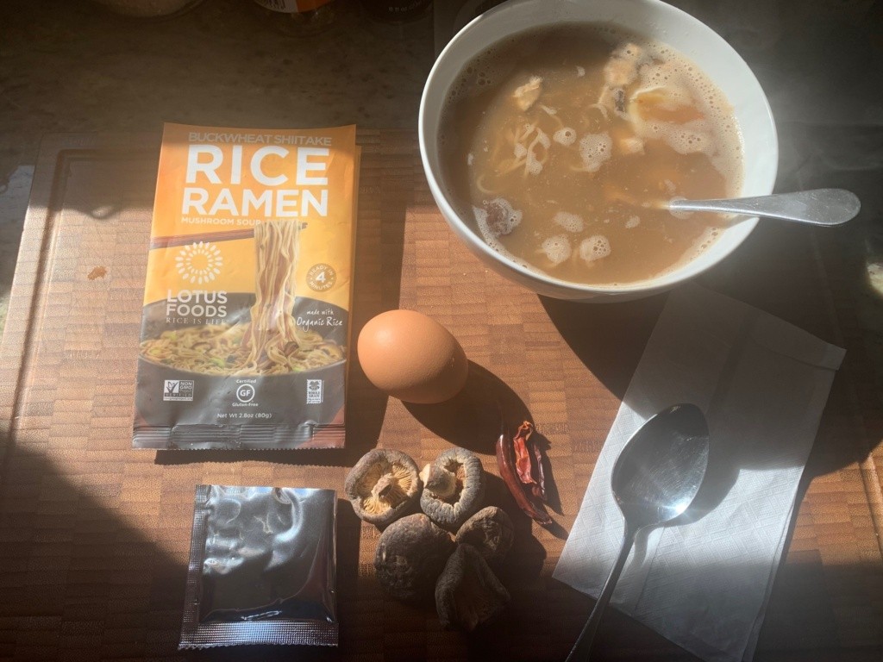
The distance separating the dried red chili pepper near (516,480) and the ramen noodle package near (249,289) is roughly 0.179m.
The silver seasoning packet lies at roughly 0.462m from the camera.
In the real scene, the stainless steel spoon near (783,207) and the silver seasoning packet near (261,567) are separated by 0.317m, point to point.
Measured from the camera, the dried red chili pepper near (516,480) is 0.477m away.
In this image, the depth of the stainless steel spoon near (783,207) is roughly 0.432m.
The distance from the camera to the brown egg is 0.462m.
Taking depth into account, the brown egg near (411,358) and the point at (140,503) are 0.165m apart.
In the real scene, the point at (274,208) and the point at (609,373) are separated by 0.210m, point to point.
